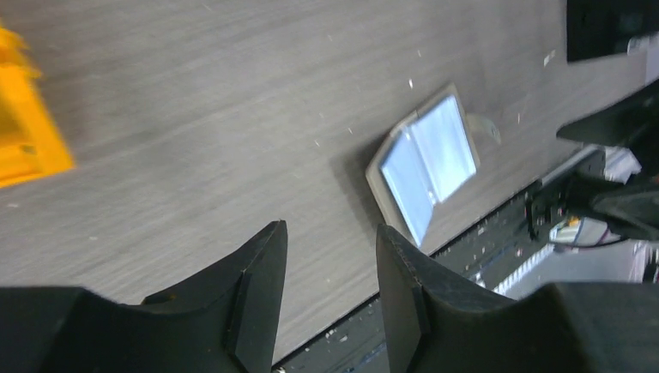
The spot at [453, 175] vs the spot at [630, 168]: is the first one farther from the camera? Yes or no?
no
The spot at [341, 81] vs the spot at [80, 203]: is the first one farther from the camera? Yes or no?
yes
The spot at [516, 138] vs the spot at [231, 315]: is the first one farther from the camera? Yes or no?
yes
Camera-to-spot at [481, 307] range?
6.6 centimeters
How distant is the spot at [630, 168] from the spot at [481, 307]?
76.7 centimeters
